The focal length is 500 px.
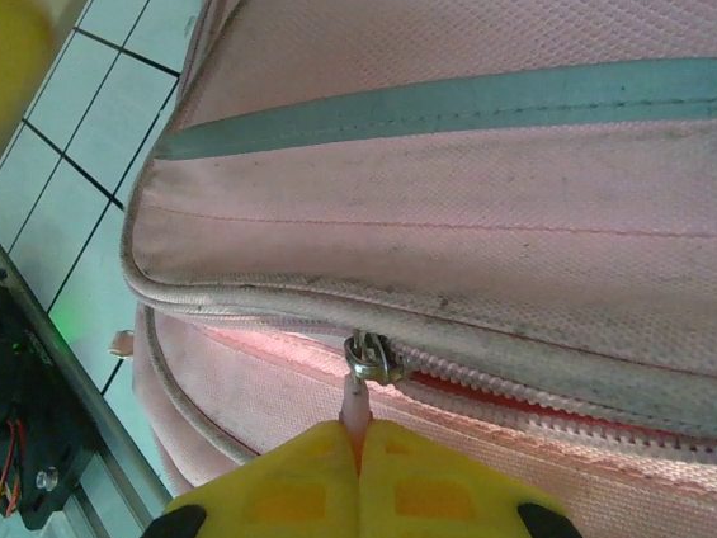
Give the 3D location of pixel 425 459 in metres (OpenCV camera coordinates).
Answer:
(0.010, 0.029, 0.075)

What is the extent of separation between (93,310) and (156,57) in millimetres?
195

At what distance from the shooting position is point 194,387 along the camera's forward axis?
152 millimetres

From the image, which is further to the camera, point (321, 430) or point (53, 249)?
point (53, 249)

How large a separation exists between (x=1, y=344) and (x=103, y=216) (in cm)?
10.8

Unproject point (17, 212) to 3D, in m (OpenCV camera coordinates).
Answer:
(-0.297, -0.049, 0.425)

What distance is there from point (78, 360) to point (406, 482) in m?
0.322

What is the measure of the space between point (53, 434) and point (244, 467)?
11.56 inches

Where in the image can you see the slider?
(372, 358)

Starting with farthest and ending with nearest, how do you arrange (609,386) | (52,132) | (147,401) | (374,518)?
1. (52,132)
2. (147,401)
3. (609,386)
4. (374,518)

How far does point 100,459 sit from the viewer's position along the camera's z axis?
288 millimetres

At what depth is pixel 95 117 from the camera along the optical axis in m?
0.398

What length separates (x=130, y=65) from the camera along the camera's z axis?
1.284 ft

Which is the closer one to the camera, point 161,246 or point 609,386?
point 609,386

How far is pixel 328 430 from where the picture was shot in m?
0.086

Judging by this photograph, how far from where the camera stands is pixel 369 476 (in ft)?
0.231

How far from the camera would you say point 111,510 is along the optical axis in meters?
0.273

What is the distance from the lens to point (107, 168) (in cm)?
36.8
